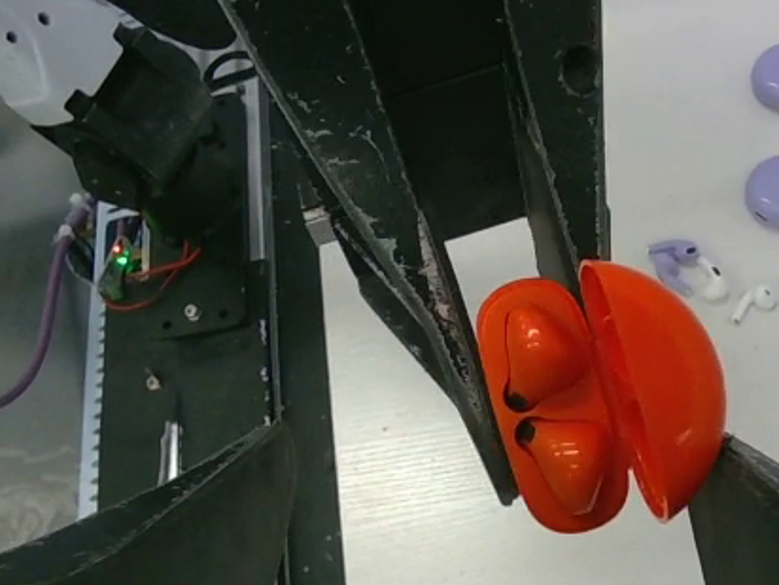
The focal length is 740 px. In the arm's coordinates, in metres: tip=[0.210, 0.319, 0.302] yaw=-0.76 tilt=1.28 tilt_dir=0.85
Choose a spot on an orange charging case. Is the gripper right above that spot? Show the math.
Orange charging case: at (607, 389)
Where the gripper would land: (488, 438)
Offset right in the picture ≈ 0.023 m
Offset up in the picture ≈ 0.003 m
Picture right, in the arm's axes = (cos(yaw), sin(yaw)) = (cos(-0.76), sin(-0.76)) = (0.725, -0.689)
Picture up, in the arm's axes = (-sin(yaw), cos(yaw)) = (0.689, 0.725)
Move = offset right · picture right + offset up · picture up = 0.023 · (0.725, -0.689) + 0.003 · (0.689, 0.725) = (0.019, -0.014) m
Goal = tip + move = (0.210, 0.319) + (0.019, -0.014) = (0.229, 0.305) m
Distance to move = √(0.019² + (-0.014)²) = 0.024 m
Lined up (within 0.02 m)? 0.024 ≥ 0.02, so no
